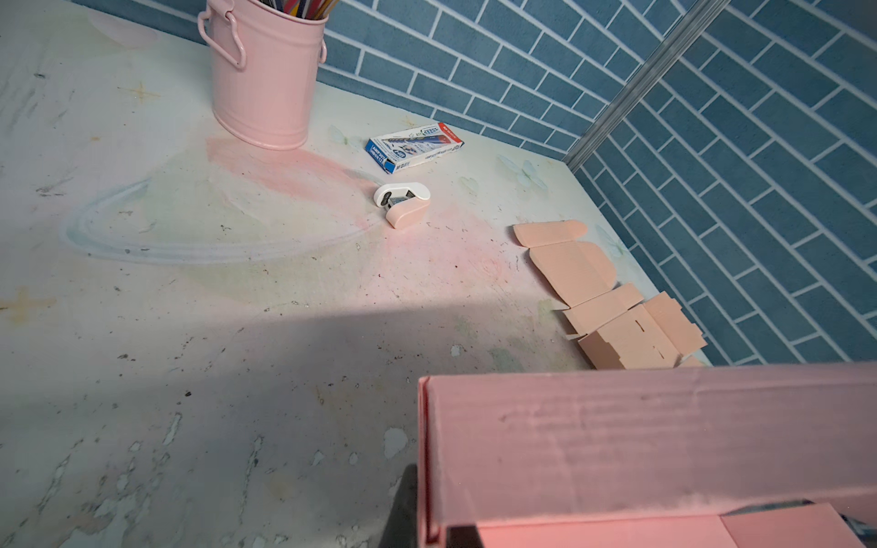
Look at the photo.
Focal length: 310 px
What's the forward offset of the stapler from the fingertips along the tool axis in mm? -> 301
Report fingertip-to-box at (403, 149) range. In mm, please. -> 409
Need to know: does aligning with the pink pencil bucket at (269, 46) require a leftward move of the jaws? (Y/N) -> Y
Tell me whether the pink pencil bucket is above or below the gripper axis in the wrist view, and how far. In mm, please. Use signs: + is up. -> 149
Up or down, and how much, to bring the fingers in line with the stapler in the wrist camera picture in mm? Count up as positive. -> 25
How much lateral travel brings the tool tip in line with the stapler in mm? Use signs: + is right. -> -23
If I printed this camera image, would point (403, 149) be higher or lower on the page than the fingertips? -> higher
